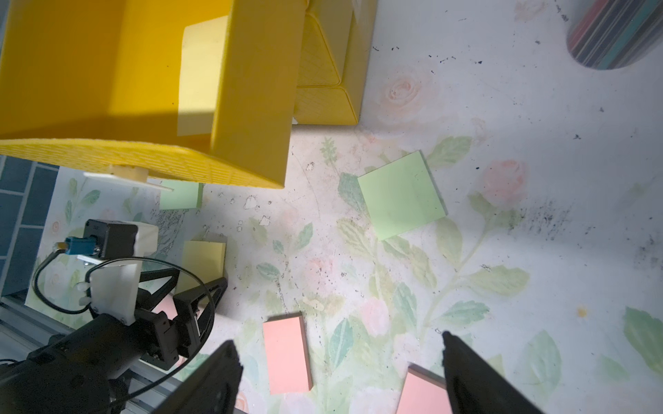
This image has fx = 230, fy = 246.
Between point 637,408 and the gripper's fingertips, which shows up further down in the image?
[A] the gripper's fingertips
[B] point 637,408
[B] point 637,408
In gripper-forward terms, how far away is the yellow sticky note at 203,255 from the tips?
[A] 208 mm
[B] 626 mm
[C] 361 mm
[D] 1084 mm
[A] 208 mm
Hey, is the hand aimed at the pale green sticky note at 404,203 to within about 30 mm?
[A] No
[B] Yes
[A] No
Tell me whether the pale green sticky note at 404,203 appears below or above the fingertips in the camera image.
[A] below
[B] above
[B] above
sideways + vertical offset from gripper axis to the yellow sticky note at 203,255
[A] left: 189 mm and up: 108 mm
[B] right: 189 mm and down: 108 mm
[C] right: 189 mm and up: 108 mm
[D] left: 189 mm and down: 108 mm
[D] left: 189 mm and down: 108 mm
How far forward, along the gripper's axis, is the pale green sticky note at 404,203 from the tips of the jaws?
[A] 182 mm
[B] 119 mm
[A] 182 mm
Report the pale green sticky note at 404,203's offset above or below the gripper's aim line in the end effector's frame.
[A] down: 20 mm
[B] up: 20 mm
[A] down: 20 mm
